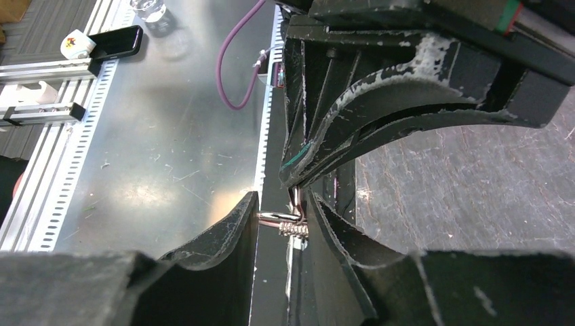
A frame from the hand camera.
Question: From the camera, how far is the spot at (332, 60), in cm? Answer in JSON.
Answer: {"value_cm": 12.2}

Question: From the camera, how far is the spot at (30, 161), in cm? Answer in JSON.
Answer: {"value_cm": 56.8}

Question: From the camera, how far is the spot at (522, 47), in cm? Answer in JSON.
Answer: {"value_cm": 6.4}

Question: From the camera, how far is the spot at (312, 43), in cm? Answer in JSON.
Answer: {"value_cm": 12.0}

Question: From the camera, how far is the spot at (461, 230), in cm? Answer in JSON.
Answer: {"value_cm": 38.9}

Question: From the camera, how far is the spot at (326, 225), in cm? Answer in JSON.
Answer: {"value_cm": 9.8}

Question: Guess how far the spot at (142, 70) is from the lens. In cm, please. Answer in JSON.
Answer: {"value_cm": 60.2}

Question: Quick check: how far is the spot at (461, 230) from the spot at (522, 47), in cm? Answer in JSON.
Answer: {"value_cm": 39.1}

